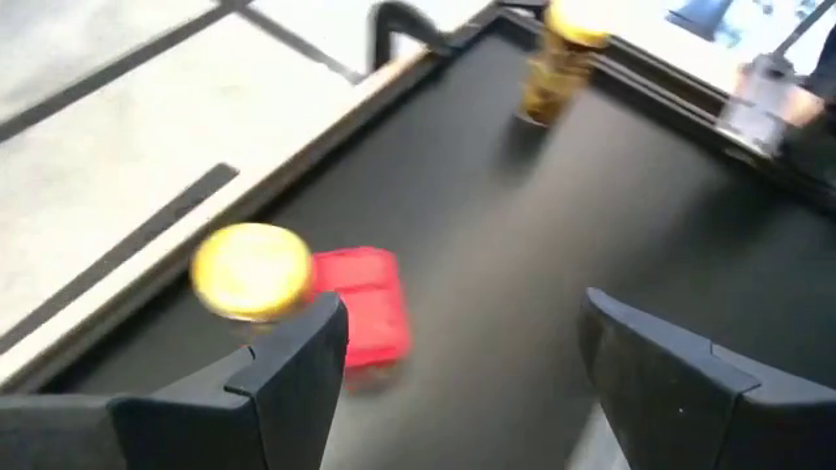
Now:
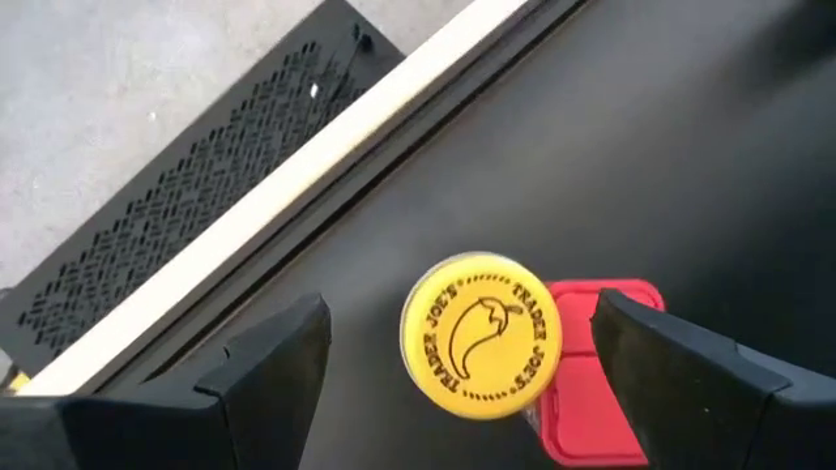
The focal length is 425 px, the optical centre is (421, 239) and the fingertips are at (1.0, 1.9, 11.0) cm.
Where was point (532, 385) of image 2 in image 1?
[294, 291]
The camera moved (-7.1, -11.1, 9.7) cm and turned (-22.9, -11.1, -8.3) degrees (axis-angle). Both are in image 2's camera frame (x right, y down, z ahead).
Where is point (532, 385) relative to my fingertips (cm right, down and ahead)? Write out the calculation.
Same point in image 1: (294, 291)
Lens distortion: small
Corrected for the turn = (294, 291) rotated by (22.9, 11.1, 8.3) degrees = (384, 106)
Shift in y = 106 − 385 = -279 px
Pixels from centre = 106 − 239 = -133 px
Depth = (focal length × move down − pixels from centre × move ahead) / shift = (425 × (-11.1) − (-133) × 9.7) / (-279) = (-4717.5 − (-1290.1)) / (-279) = -3427.4 / (-279) = 12.3 cm
Right of the camera = (x − centre x) × depth / focal length = (532 − 421) × 12.3 / 425 = 3.2 cm
Down from the camera = (y − centre y) × depth / focal length = (385 − 239) × 12.3 / 425 = 4.2 cm
From the fingertips = (right, down, depth) − fingertips = (3.2, 4.2, 12.3) − (1.0, 1.9, 11.0) = (2.2, 2.3, 1.3) cm
Between the fingers? no
